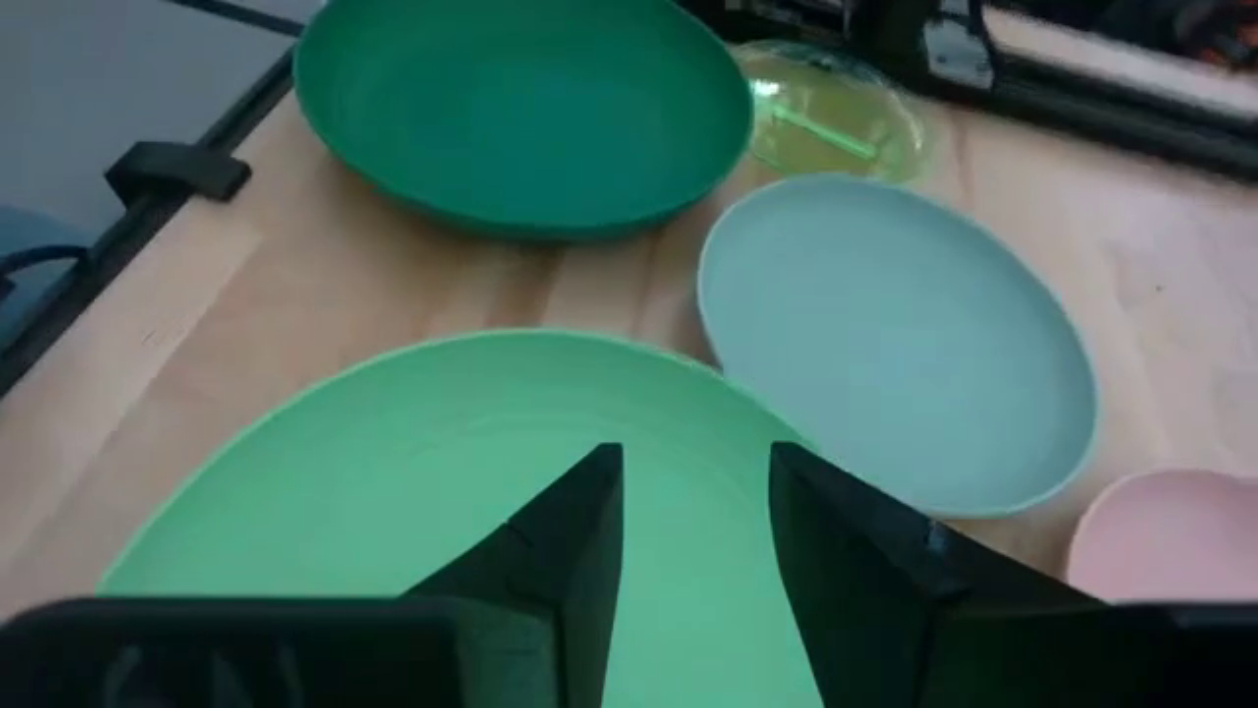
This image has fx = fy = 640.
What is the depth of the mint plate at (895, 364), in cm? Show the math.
Real size ≈ 19.3 cm
Edge pixels: (732, 204), (1072, 477)
Size in the image = √((1072 - 732)² + (477 - 204)²) = 436 px
Depth = focal length × real size / size in the image = 640 × 19.3 / 436 = 28.3 cm
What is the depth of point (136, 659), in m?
0.04
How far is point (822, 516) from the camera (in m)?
0.08
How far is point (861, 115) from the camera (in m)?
0.42
